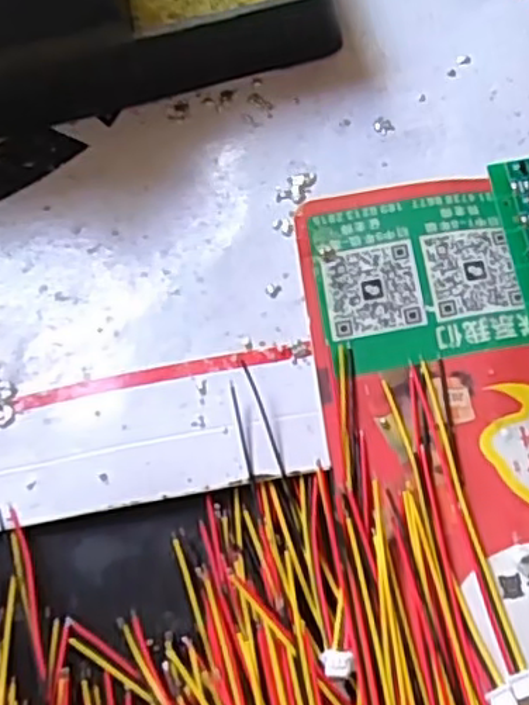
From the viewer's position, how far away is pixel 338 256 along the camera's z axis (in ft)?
0.66

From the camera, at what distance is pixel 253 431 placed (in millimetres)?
191

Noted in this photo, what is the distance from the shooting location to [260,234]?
21.5 cm

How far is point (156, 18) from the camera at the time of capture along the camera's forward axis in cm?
23.2

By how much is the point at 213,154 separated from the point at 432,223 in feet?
0.23

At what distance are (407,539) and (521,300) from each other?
0.07 metres

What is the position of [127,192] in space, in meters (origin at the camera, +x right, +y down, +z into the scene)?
(-0.039, -0.047, 0.230)

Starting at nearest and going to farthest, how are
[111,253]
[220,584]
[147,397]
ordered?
[220,584] < [147,397] < [111,253]

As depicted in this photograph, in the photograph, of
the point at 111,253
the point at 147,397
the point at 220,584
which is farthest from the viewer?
the point at 111,253

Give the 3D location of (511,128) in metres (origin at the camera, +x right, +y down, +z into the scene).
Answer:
(0.072, -0.065, 0.216)

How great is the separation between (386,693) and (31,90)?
18.7 cm

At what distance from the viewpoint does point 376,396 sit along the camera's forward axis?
189mm

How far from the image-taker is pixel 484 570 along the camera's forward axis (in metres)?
0.17

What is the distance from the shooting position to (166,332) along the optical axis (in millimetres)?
207

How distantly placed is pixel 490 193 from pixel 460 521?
8.6cm

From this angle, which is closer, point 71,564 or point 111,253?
point 71,564

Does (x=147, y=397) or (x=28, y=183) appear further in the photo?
(x=28, y=183)

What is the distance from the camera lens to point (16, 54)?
224 mm

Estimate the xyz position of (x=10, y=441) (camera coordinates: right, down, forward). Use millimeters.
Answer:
(-62, 21, 204)

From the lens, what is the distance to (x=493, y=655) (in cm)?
15.9

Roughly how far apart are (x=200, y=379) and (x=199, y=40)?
0.10 m

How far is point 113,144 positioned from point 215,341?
0.253 feet
